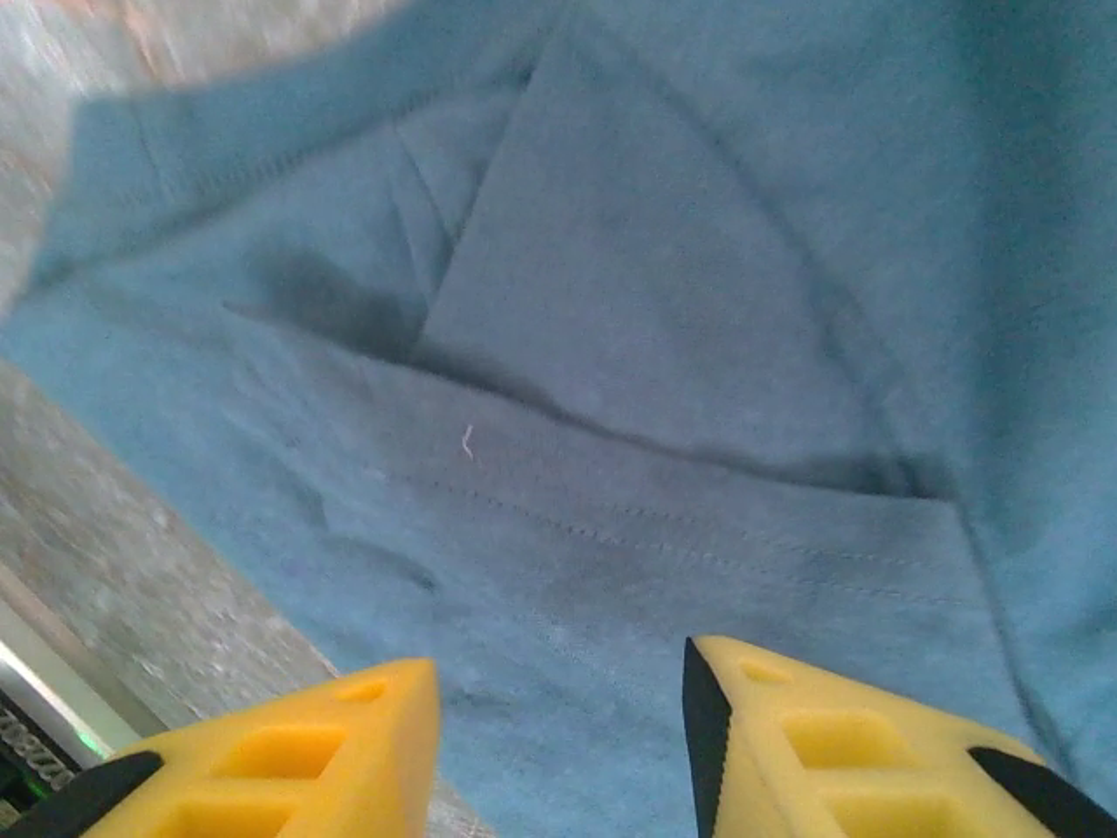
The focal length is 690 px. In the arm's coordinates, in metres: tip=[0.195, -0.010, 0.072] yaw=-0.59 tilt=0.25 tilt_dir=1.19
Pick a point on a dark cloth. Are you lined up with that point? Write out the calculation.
Dark cloth: pixel (698, 350)
Spot straight below the gripper: (575, 522)
Offset right in the image ≈ 0.025 m
Offset up in the image ≈ 0.037 m
Image right, in the arm's axes = (cos(yaw), sin(yaw)) = (cos(-0.59), sin(-0.59)) = (0.831, -0.556)
Image up, in the arm's axes = (-sin(yaw), cos(yaw)) = (0.556, 0.831)
Move = offset right * image right + offset up * image up = 0.025 * (0.831, -0.556) + 0.037 * (0.556, 0.831) = (0.041, 0.017) m
Goal = tip + move = (0.195, -0.010) + (0.041, 0.017) = (0.236, 0.007) m
Length of the move = sqrt(0.041^2 + 0.017^2) = 0.044 m
Lined up (within 0.02 m)? 0.044 >= 0.02, so no
